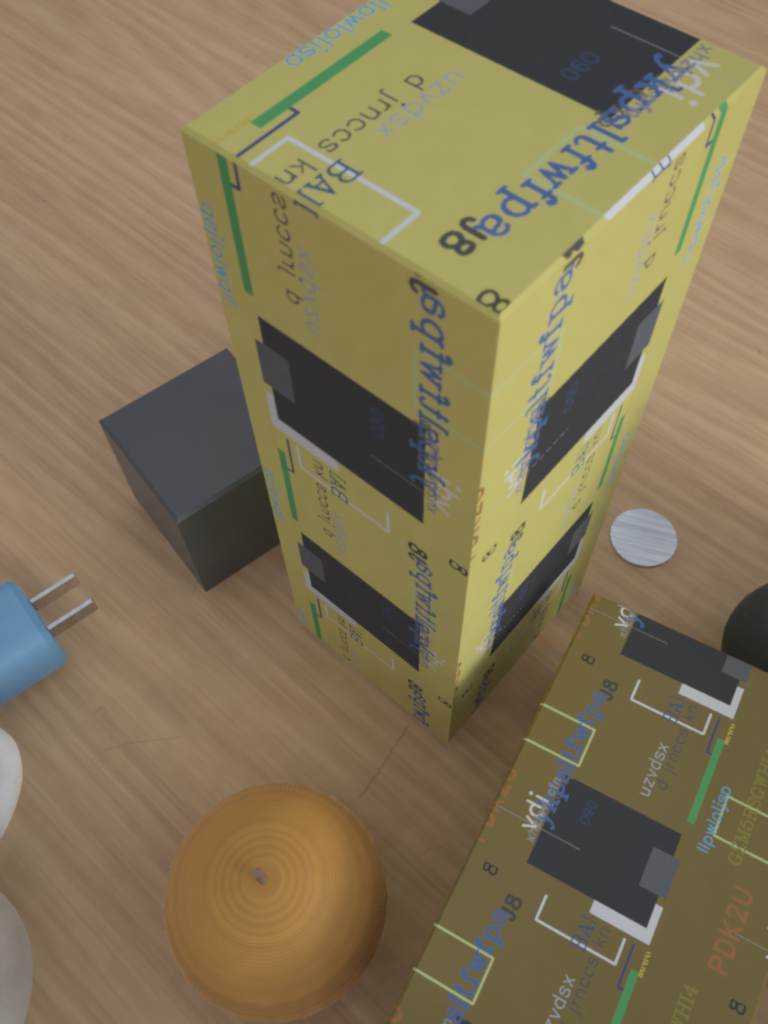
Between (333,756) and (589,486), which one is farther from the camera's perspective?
(333,756)

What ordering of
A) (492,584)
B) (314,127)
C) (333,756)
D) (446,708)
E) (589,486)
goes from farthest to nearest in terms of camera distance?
(333,756) → (446,708) → (589,486) → (492,584) → (314,127)

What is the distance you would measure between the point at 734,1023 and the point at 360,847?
0.319 feet

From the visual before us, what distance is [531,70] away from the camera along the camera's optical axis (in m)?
0.162

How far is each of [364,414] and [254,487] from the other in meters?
0.131

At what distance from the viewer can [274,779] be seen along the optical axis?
30.2 centimetres

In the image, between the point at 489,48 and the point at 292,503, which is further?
the point at 292,503

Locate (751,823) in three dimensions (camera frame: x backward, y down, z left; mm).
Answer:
(-231, 77, -91)

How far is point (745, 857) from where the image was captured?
0.227m

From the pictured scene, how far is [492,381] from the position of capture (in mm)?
144

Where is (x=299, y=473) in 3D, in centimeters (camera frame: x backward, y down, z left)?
(-22.9, -0.9, 2.1)

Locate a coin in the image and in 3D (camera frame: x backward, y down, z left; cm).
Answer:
(643, 538), at (-34.2, 1.0, -9.6)

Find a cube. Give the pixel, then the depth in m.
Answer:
(198,468), 0.303 m

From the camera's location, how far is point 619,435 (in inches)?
9.43

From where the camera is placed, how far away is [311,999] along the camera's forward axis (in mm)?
234

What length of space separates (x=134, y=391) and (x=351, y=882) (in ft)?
0.746

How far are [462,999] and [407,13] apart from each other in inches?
8.18

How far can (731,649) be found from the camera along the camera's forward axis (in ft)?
0.955

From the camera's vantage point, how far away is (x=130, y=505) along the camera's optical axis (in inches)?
14.06
